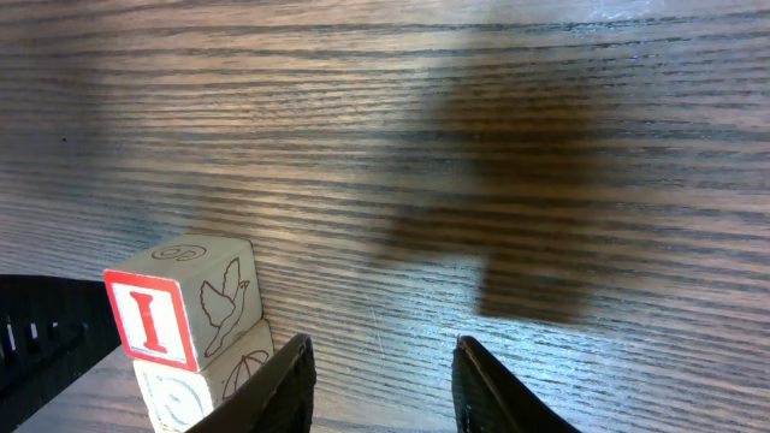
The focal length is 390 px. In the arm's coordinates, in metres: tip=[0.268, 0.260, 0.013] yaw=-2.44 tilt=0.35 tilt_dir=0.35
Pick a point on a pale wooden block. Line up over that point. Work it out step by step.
Pale wooden block: at (183, 289)
Spot straight below the gripper: (406, 310)
Offset right in the picture ~ -0.054 m
Offset up in the picture ~ 0.012 m
Picture right, in the arm's axes = (cos(yaw), sin(yaw)) = (cos(-2.44), sin(-2.44)) = (-0.764, -0.645)
Picture up, in the arm's axes = (-sin(yaw), cos(yaw)) = (0.645, -0.764)
Move = offset right * picture right + offset up * picture up = -0.054 * (-0.764, -0.645) + 0.012 * (0.645, -0.764) = (0.049, 0.026) m
Goal = tip + move = (0.268, 0.260) + (0.049, 0.026) = (0.317, 0.286) m
Distance to move = sqrt(0.049**2 + 0.026**2) = 0.055 m
Lined up already (within 0.02 m)? 0.055 >= 0.02, so no
